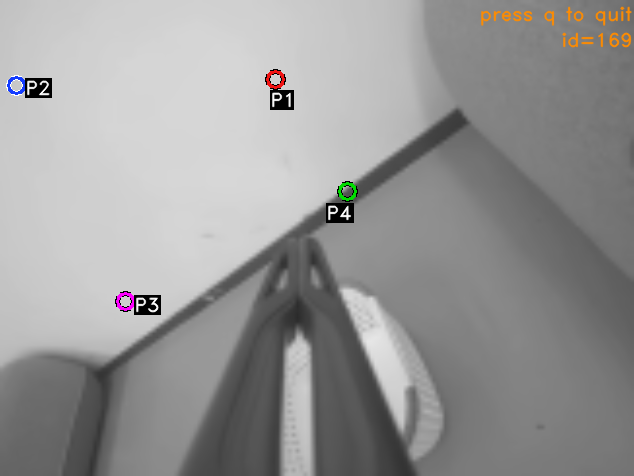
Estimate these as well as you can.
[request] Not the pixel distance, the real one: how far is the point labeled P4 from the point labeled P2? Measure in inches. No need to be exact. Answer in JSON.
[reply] {"answer_in": 22}
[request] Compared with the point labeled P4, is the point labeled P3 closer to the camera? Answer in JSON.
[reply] {"answer": false}
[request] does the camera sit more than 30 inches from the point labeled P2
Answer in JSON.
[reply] {"answer": false}
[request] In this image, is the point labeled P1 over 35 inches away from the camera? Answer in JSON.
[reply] {"answer": false}
